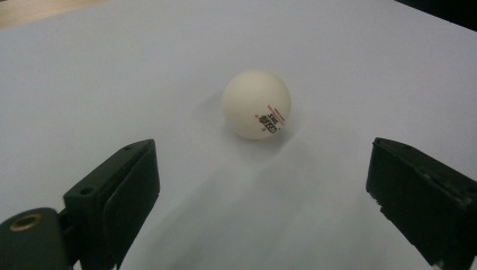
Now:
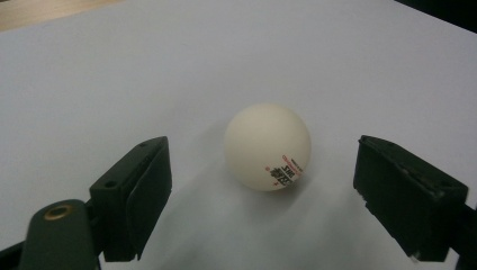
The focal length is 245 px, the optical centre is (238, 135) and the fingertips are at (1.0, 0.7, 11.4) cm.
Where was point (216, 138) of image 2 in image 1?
[214, 105]
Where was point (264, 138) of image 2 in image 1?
[253, 93]
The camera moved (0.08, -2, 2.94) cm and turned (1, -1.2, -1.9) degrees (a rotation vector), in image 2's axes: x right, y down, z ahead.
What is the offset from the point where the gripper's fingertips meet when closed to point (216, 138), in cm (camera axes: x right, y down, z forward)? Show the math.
Match in image 1: (214, 105)
Lens distortion: small
Without the rotation = (214, 105) rotated by (-1, 1.2, 1.9) degrees = (220, 109)
Parallax in y = 109 - 138 = -29 px
Pixels from centre = 109 - 135 = -26 px
Depth = (focal length * move down - pixels from centre * move ahead) / parallax = (245 * (-2) - (-26) * 2.94) / (-29) = (-490 - (-76.44)) / (-29) = -413.56 / (-29) = 14.3 cm
Right of the camera = (x - centre x) * depth / focal length = (216 - 238) * 14.3 / 245 = -1.3 cm
Down from the camera = (y - centre y) * depth / focal length = (138 - 135) * 14.3 / 245 = 0.2 cm
Offset = (right, down, depth) - fingertips = (-1.3, 0.2, 14.3) - (1.0, 0.7, 11.4) = (-2.3, -0.5, 2.9) cm
If I closed now, would that point be between the fingertips? no
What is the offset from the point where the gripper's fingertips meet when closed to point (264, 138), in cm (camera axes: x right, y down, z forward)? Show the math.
Match in image 1: (253, 93)
Lens distortion: small
Without the rotation = (253, 93) rotated by (-1, 1.2, 1.9) degrees = (259, 98)
Parallax in y = 98 - 138 = -40 px
Pixels from centre = 98 - 135 = -37 px
Depth = (focal length * move down - pixels from centre * move ahead) / parallax = (245 * (-2) - (-37) * 2.94) / (-40) = (-490 - (-108.78)) / (-40) = -381.22 / (-40) = 9.5 cm
Right of the camera = (x - centre x) * depth / focal length = (264 - 238) * 9.5 / 245 = 1.0 cm
Down from the camera = (y - centre y) * depth / focal length = (138 - 135) * 9.5 / 245 = 0.1 cm
Offset = (right, down, depth) - fingertips = (1.0, 0.1, 9.5) - (1.0, 0.7, 11.4) = (0.0, -0.6, -1.9) cm
If I closed now, would that point be between the fingertips? maybe
